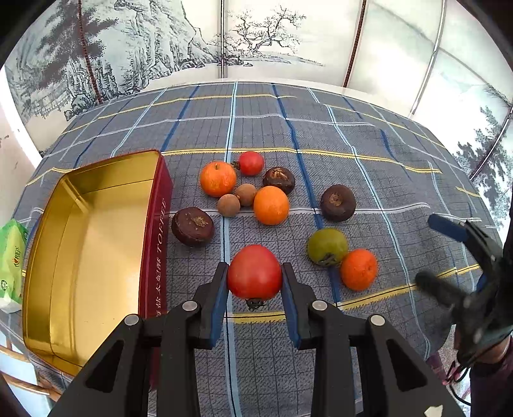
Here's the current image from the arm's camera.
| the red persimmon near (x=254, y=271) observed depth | 3.9 in |
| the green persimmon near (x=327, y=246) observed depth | 6.4 in |
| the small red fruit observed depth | 9.0 in |
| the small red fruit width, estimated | 1.3 in |
